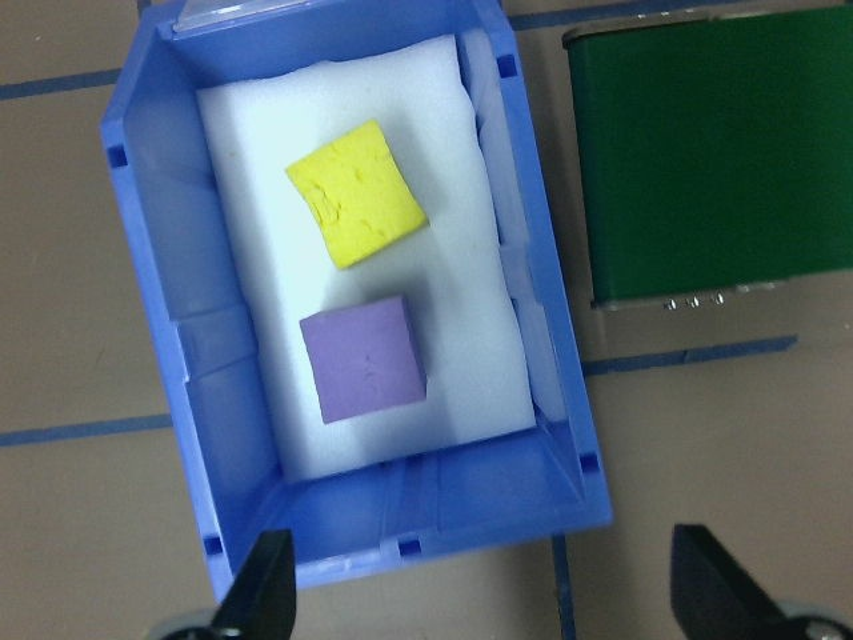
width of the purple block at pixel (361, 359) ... 6 cm
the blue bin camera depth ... 30 cm
